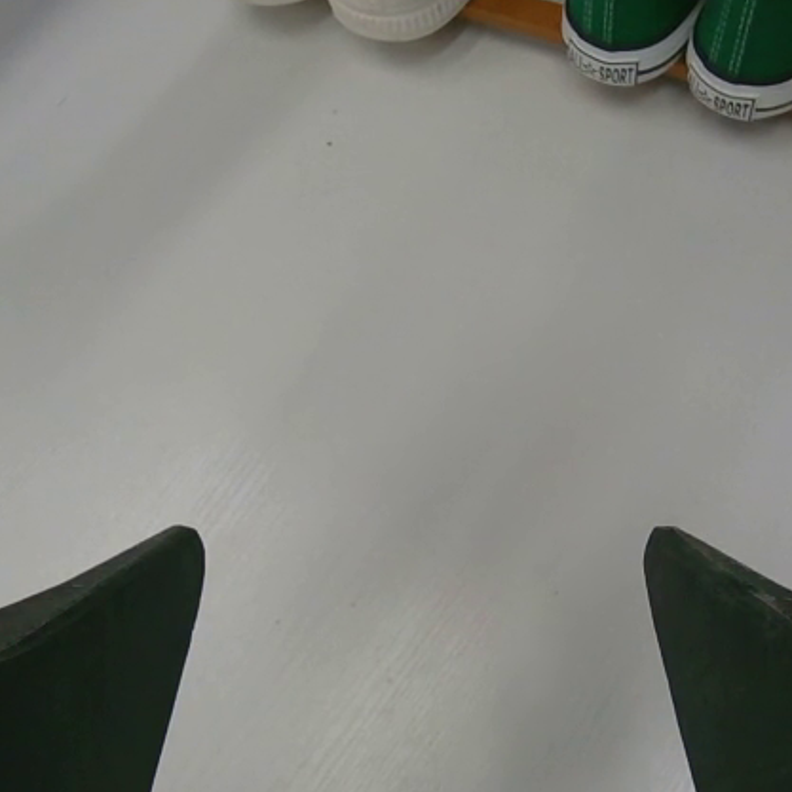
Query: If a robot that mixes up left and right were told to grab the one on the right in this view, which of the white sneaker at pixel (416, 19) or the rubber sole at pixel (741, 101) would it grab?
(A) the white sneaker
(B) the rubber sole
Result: A
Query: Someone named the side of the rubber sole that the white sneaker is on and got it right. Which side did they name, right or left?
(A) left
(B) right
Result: A
